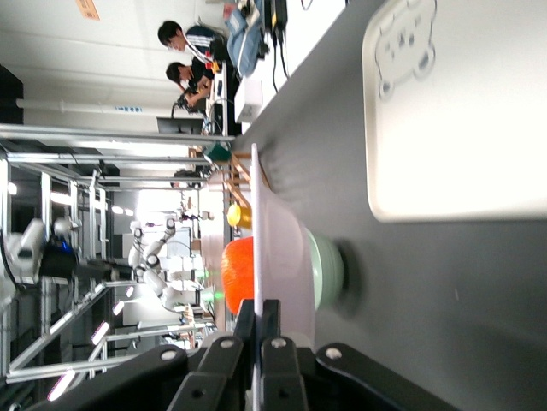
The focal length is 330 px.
(1) Looking at this photo, is point (472, 62) or the plate located at (277, 230) farther from where the picture was taken? Reply in plain English.
Solution: Of point (472, 62) and the plate located at (277, 230), the one with the larger depth is point (472, 62).
(2) If I'm looking through this camera, how far away is point (266, 259)? (Unit: mm) Reply in plain English.
Solution: Looking through the camera, point (266, 259) is about 158 mm away.
(3) Depth to point (263, 128), please. (Unit: mm) Reply in plain English.
Solution: The distance from the camera to point (263, 128) is 1041 mm.
(4) How far from the camera would you say the orange located at (238, 275) is? (Unit: mm) Reply in plain English.
Solution: In camera coordinates, the orange located at (238, 275) has a depth of 240 mm.
